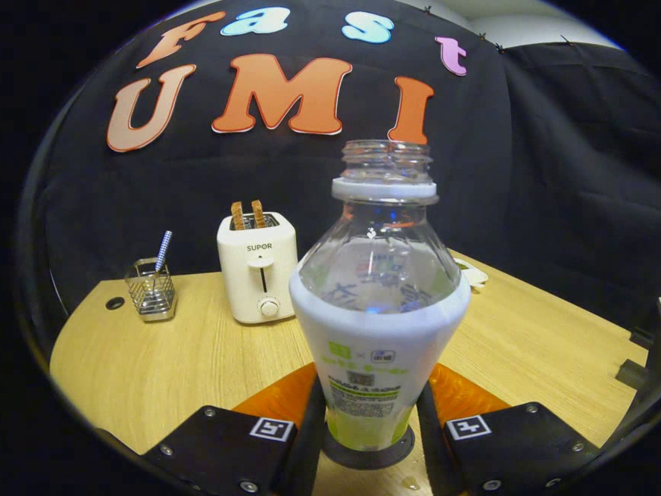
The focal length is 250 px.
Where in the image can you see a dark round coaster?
(369, 454)

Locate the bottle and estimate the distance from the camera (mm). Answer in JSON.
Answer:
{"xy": [375, 308], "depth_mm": 66}

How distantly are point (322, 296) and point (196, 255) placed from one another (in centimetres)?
61.0

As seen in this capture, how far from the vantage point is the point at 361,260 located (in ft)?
0.240

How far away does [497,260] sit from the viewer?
3.012 ft

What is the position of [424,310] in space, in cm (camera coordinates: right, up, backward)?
(2.6, -2.0, -6.5)

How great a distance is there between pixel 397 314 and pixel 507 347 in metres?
0.346

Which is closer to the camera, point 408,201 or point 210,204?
point 408,201

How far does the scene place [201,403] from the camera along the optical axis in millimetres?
195

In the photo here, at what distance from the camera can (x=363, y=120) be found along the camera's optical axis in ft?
2.008

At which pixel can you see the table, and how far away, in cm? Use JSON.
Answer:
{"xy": [184, 354], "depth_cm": 27.3}

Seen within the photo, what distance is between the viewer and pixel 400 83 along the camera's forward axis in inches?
23.79

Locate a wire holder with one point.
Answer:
(151, 288)

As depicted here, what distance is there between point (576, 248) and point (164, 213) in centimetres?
128.9

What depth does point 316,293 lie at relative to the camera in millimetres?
75

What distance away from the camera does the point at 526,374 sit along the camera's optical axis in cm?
20.9

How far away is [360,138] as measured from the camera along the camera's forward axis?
628 millimetres

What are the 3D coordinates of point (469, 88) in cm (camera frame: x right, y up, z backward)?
(51.7, 76.3, -68.6)

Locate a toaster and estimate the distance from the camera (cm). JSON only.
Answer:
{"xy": [258, 269], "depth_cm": 32.0}

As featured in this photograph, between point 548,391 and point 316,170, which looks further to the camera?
point 316,170

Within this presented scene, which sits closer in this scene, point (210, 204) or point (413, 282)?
point (413, 282)

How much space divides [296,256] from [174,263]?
1.386 feet
